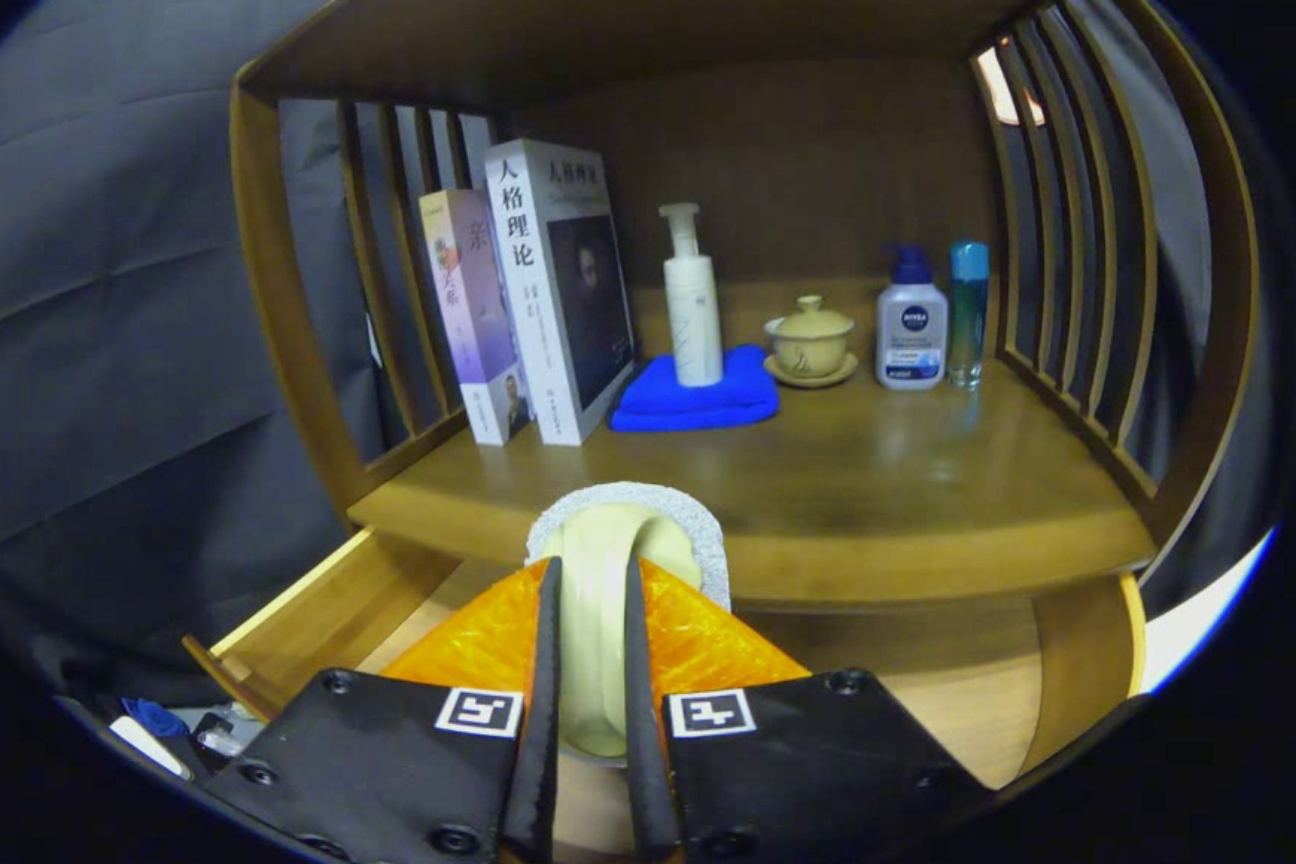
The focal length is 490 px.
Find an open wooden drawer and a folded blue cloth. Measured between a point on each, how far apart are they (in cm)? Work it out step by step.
Open wooden drawer: pixel (318, 624), depth ≈ 25.2 cm
Folded blue cloth: pixel (699, 395), depth ≈ 38.5 cm
Difference across the image ≈ 33.1 cm
Depth difference = 38.5 − 25.2 = 13.3 cm
Straight-line distance = √(difference across the image² + depth difference²) = √(33.1² + 13.3²) = 35.7 cm
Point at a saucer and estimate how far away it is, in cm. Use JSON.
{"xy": [814, 382], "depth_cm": 39.9}
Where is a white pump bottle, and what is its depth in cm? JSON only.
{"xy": [690, 297], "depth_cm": 41.0}
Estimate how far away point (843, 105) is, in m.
0.373
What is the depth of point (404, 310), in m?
0.403
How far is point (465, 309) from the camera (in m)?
0.369
